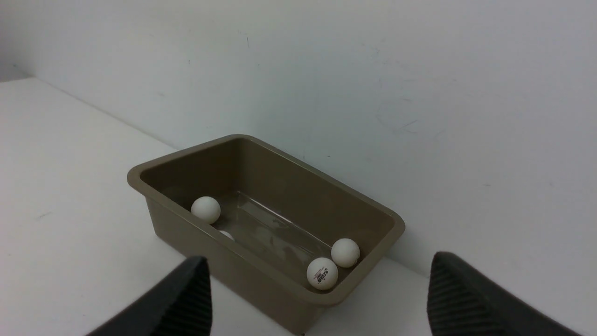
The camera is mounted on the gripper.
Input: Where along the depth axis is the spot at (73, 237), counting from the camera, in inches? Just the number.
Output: 20.9
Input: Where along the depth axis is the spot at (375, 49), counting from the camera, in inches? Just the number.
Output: 21.6
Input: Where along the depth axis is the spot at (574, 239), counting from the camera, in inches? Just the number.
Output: 20.5
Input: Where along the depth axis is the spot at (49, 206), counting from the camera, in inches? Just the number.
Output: 22.3
